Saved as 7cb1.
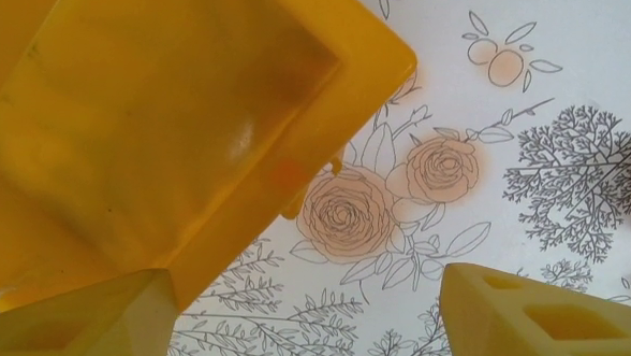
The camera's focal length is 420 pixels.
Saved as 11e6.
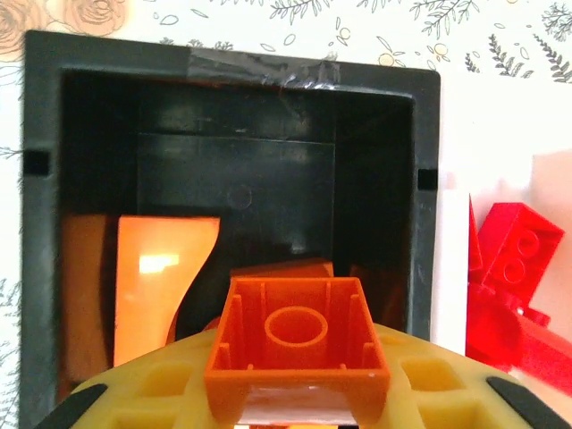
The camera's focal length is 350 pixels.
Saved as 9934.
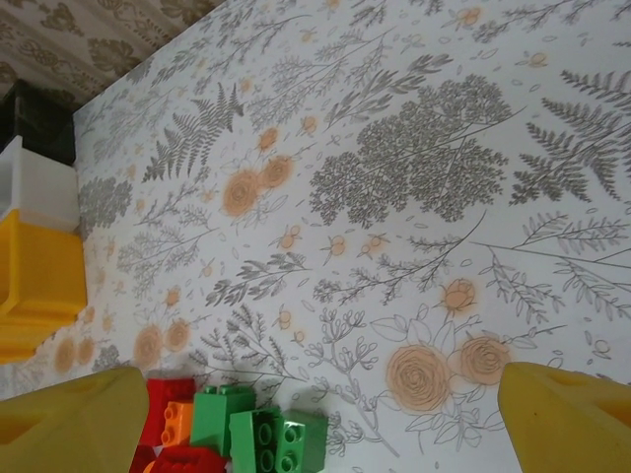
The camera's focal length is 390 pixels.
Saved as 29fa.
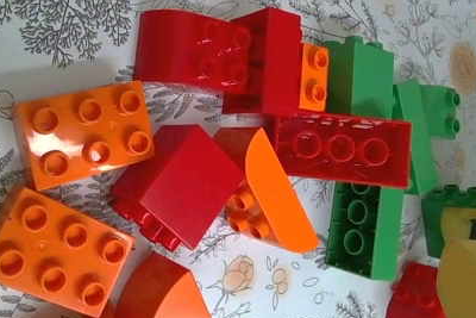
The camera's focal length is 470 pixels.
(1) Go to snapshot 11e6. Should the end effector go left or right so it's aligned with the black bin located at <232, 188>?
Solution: left
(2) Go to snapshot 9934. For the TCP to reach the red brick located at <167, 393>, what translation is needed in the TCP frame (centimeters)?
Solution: 11.8 cm left, 16.6 cm down, 15.1 cm forward
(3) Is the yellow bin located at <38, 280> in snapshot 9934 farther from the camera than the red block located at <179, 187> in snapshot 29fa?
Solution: yes
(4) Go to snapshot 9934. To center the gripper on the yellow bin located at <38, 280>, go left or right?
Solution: left
